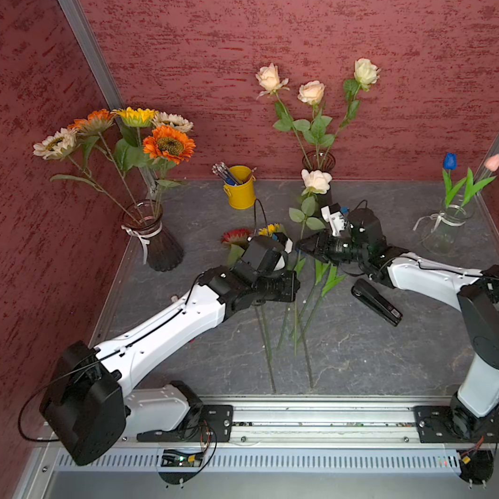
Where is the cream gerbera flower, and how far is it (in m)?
(162, 118), 0.800 m
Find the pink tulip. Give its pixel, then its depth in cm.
(473, 186), 91.9 cm
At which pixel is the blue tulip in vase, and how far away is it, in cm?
(450, 159), 89.0 cm
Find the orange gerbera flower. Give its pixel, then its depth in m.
(98, 121), 0.746 m
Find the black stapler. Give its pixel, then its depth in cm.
(361, 289), 91.9 cm
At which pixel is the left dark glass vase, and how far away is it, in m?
(143, 218), 0.907 m
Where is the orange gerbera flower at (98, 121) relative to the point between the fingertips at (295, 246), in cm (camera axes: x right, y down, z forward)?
-43.0, -28.4, -11.7
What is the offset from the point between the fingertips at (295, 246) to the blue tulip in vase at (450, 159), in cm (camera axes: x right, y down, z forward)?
40.1, -22.4, 2.6
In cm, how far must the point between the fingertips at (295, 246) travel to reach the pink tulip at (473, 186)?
50.6
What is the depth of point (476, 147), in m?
1.161
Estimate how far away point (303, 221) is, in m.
0.883
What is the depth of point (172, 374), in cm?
82.5
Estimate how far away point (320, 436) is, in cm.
74.6
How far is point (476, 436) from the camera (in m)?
0.690
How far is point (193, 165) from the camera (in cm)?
122.0
